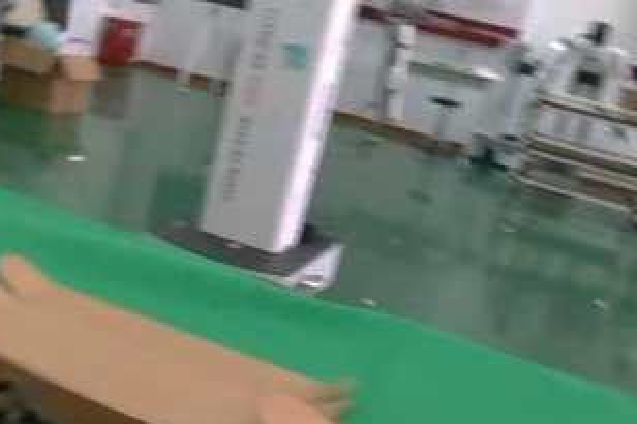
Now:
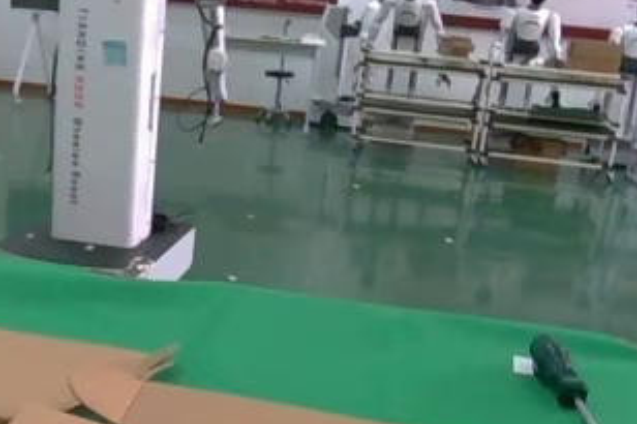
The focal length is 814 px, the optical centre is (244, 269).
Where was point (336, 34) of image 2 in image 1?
[511, 70]
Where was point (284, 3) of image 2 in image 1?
[462, 31]
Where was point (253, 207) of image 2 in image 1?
[397, 233]
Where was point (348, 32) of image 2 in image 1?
[525, 69]
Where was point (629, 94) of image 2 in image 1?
out of view
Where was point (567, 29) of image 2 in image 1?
out of view
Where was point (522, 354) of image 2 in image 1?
out of view
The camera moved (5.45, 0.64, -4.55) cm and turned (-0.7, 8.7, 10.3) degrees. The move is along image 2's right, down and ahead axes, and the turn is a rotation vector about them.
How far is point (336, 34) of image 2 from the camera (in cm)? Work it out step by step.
Match in image 1: (511, 70)
Lens distortion: small
Without the rotation = (511, 70) rotated by (0.7, -8.7, -10.3) degrees = (342, 34)
Shift in x = 342 - 336 = 6 px, too small to triangulate
Depth by eye ≈ 626.1 cm
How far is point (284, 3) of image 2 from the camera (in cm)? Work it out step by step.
Match in image 1: (462, 31)
Lens distortion: small
Without the rotation = (462, 31) rotated by (0.7, -8.7, -10.3) degrees = (290, 3)
Shift in x = 290 - 284 = 6 px, too small to triangulate
Depth by eye ≈ 644.5 cm
